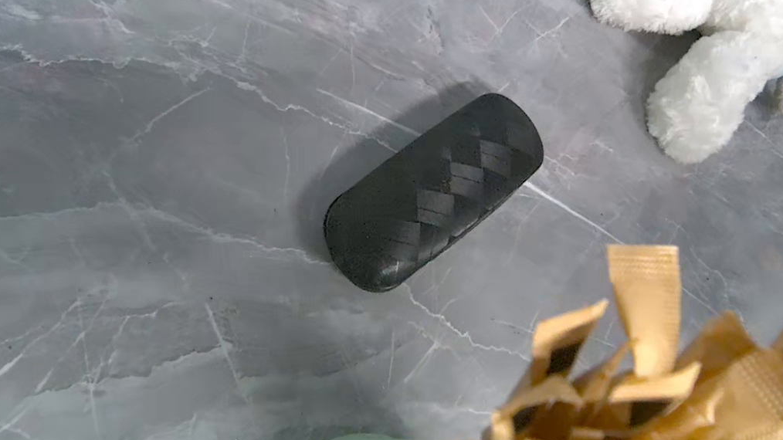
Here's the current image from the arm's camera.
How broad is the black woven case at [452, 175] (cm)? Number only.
5.8
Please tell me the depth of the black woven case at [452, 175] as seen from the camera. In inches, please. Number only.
11.8
